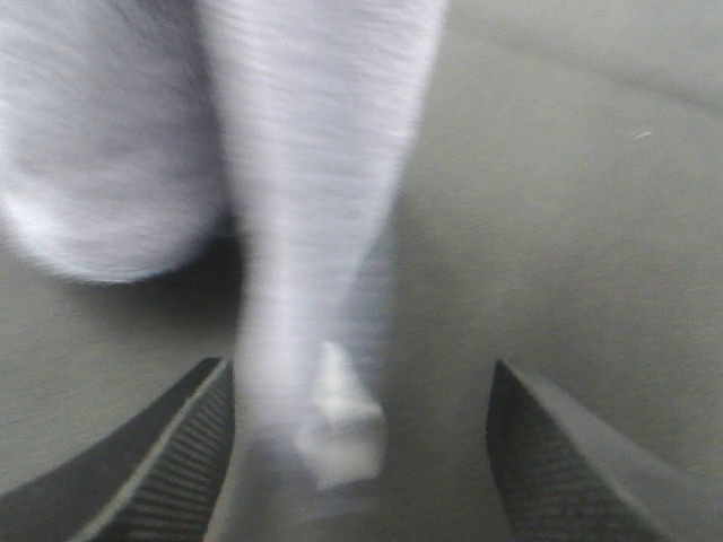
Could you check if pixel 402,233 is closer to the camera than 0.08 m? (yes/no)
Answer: No.
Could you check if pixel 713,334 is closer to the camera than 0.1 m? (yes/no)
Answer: No.
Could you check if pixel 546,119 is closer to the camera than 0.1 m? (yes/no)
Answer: No.
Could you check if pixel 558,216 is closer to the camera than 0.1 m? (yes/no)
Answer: No.
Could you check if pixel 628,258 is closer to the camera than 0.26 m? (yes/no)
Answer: Yes.
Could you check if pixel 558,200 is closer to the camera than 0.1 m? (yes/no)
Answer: No.
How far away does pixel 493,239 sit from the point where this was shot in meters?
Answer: 0.194 m.
